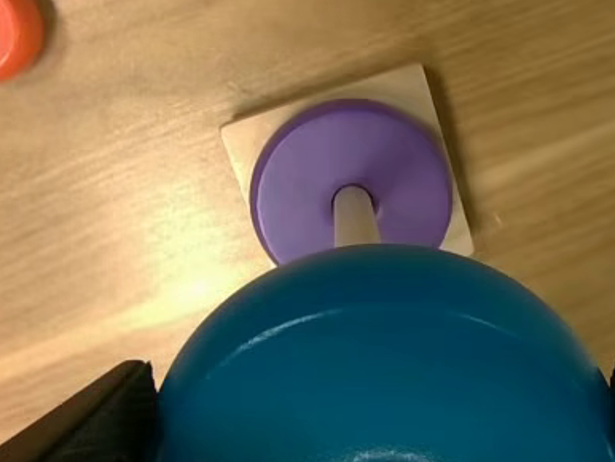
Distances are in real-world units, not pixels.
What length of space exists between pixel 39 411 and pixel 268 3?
219mm

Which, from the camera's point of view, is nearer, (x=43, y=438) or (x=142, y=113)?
(x=43, y=438)

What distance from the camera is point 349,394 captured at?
0.08m

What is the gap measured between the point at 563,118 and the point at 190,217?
0.553ft

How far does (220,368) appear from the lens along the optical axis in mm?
80

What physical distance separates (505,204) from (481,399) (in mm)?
209

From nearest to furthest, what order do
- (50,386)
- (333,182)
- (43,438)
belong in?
(43,438), (333,182), (50,386)

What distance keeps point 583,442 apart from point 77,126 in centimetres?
24.6

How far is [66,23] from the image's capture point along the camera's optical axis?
0.26m

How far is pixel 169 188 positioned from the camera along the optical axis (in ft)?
0.91

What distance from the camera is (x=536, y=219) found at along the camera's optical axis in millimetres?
272

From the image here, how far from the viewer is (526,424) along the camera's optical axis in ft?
0.25

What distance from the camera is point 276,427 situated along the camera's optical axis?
0.08 m

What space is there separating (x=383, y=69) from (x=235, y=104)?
0.06 meters

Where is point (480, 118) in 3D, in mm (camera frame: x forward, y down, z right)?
(260, -48, 74)

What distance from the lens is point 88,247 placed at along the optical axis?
0.29 meters

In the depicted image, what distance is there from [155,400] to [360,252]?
3.3cm

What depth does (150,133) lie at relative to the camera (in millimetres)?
270

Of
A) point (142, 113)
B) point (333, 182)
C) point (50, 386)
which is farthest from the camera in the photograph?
point (50, 386)

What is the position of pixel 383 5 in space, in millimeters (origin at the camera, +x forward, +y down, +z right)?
(247, -93, 31)

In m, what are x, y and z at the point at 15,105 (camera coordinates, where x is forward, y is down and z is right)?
(0.270, -0.053, -0.122)

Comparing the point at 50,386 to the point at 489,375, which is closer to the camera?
the point at 489,375
